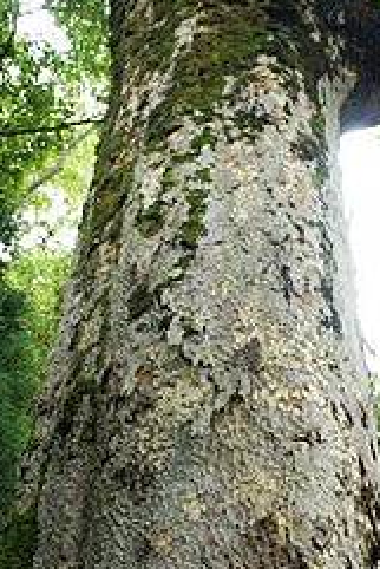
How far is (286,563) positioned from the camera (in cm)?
146

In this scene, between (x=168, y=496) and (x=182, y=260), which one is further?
(x=182, y=260)

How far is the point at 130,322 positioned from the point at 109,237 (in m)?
0.41

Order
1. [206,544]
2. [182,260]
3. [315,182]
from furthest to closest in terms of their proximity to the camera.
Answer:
1. [315,182]
2. [182,260]
3. [206,544]

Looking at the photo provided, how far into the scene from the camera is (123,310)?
6.80ft

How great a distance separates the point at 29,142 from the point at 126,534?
749 centimetres

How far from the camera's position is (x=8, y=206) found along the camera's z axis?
24.5 ft

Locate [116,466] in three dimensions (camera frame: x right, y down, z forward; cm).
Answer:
(-12, 30, 169)

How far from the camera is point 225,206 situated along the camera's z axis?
2241 mm

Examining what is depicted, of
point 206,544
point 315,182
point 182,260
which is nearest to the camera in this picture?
point 206,544

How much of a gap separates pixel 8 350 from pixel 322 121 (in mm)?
4113

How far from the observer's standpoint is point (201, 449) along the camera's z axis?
164 centimetres

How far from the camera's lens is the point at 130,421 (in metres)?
1.77

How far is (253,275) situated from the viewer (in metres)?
2.05

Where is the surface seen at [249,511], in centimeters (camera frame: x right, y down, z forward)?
(9, 34, 153)

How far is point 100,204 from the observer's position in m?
2.56

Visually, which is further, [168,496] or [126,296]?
[126,296]

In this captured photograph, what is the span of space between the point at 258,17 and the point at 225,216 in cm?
106

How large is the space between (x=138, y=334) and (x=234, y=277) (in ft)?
0.73

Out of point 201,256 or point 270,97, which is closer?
point 201,256

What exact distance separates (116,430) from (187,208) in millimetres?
644

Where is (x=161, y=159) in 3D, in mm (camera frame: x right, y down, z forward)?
(-63, -285, 2477)

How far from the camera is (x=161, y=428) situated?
1711 millimetres
